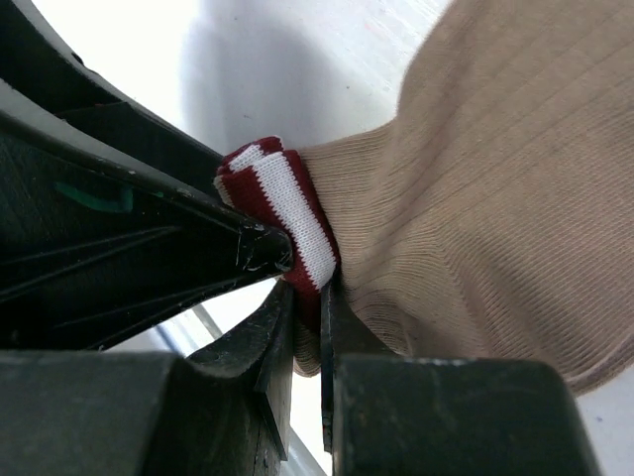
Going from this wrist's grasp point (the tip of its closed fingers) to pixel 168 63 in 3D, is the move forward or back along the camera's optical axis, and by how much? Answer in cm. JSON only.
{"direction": "forward", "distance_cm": 3.1}

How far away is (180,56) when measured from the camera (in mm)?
172

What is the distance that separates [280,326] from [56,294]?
58mm

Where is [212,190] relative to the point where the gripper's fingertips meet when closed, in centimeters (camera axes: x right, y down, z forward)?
(-3.8, -3.6, 0.1)

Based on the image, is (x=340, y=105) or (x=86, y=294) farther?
(x=340, y=105)

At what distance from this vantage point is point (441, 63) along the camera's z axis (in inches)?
3.82

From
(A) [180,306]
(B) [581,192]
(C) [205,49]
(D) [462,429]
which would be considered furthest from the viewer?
(C) [205,49]

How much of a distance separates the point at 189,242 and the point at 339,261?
5.1cm

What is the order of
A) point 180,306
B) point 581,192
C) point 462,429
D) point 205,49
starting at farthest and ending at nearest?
point 205,49, point 180,306, point 581,192, point 462,429

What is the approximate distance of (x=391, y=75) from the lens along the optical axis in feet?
0.358

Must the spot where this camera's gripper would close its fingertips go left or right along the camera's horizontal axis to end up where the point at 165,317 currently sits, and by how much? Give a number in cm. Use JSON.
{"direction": "left", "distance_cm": 4.0}

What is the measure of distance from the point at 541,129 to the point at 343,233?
0.209 feet

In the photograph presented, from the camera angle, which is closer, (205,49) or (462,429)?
(462,429)

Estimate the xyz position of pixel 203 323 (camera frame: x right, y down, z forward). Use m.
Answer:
(-0.079, 0.057, 0.252)

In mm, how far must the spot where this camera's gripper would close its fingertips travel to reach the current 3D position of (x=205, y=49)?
105

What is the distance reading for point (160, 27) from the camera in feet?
0.571

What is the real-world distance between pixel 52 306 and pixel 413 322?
103 millimetres

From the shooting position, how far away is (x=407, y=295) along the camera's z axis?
0.121m

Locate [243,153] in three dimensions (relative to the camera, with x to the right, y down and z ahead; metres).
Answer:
(-0.026, -0.026, 0.124)

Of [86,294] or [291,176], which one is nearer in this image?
[86,294]

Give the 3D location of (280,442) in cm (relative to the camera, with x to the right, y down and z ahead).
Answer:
(-0.8, 3.6, 6.8)

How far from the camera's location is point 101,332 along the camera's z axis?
10.3 centimetres

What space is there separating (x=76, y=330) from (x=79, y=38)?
0.211 metres

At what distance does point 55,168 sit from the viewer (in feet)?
0.289

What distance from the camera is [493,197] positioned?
9.8 centimetres

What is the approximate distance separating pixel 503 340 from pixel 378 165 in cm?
6.2

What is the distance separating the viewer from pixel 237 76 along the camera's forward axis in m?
0.152
